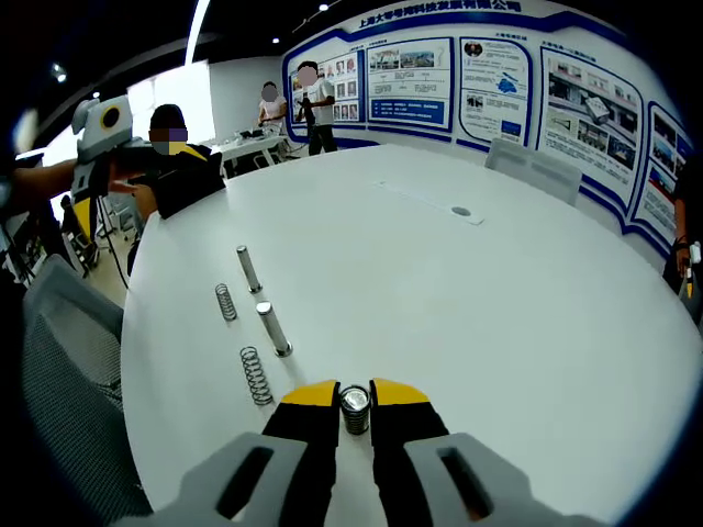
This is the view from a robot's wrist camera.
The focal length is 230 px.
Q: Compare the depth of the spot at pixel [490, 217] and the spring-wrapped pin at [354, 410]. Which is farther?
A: The spot at pixel [490, 217]
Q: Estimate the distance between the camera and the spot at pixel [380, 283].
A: About 10.2 inches
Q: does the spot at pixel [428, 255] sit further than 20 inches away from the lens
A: No
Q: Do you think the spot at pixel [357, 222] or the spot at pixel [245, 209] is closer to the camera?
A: The spot at pixel [357, 222]
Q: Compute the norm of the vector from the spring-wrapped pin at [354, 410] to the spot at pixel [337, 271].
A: About 7.5 inches
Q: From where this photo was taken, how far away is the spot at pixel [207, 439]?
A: About 4.6 inches
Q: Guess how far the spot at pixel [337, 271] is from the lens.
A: About 10.9 inches
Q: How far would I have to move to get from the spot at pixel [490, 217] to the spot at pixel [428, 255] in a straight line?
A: About 8.5 inches
